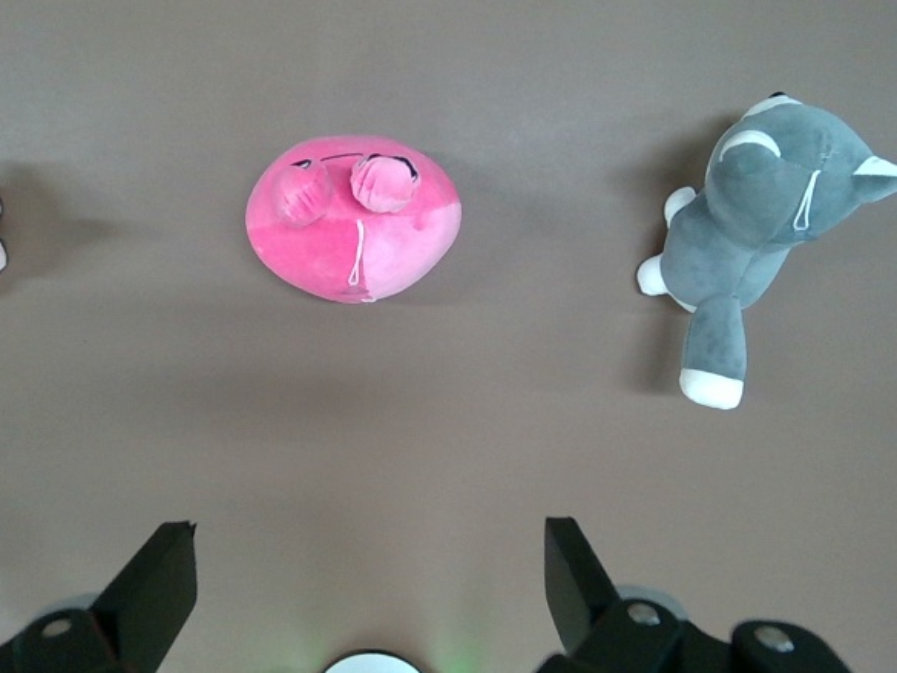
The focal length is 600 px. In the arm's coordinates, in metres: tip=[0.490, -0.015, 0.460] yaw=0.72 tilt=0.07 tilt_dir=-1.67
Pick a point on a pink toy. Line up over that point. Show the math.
Pink toy: pixel (353, 215)
Where the gripper would land: (416, 299)
Error right in the image ≈ -0.044 m
Error up in the image ≈ 0.086 m
Image right, in the arm's axes = (cos(yaw), sin(yaw)) = (cos(0.72), sin(0.72)) = (0.752, 0.659)
Image up, in the arm's axes = (-sin(yaw), cos(yaw)) = (-0.659, 0.752)
Move = error right × image right + error up × image up = -0.044 × (0.752, 0.659) + 0.086 × (-0.659, 0.752) = (-0.090, 0.036) m
New position = tip + move = (0.490, -0.015) + (-0.090, 0.036) = (0.400, 0.021) m
Length of the move = √((-0.090)² + 0.036²) = 0.097 m
Lined up before the move (within 0.02 m)? 0.097 ≥ 0.02, so no
